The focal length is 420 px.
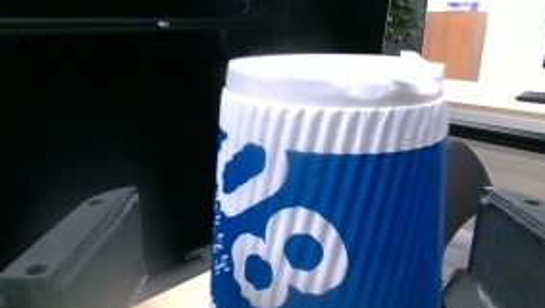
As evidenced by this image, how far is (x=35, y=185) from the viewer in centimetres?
116.3

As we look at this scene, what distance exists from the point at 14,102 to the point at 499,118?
4.608 ft

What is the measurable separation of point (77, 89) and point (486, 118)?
122.4cm

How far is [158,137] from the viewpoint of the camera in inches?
55.37

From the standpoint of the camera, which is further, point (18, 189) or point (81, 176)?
point (81, 176)

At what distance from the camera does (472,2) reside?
435.5cm

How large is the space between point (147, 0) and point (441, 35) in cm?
389.0

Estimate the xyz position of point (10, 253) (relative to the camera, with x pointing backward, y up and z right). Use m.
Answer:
(-1.147, -0.279, -0.737)

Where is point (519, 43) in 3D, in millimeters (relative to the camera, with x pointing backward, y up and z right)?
(-4032, 1041, 2328)

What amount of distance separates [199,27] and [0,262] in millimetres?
928

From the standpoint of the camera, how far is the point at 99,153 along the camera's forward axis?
1275 mm

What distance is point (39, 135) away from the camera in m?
1.147

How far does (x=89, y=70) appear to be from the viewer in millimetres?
1208

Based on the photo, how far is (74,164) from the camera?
1.226 metres

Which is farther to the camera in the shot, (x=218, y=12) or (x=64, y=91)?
(x=218, y=12)

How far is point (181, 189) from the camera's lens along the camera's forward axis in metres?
1.505

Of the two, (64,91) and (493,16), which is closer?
(64,91)

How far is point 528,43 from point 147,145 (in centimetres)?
393.8

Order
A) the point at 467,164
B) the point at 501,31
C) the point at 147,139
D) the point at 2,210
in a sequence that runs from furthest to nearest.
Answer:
the point at 501,31
the point at 147,139
the point at 2,210
the point at 467,164

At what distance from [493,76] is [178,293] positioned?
14.655 feet

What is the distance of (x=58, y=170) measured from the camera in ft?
3.935

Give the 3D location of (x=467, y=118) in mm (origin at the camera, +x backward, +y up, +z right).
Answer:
(-1298, 108, 597)

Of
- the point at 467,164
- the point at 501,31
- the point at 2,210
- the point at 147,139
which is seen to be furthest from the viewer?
the point at 501,31
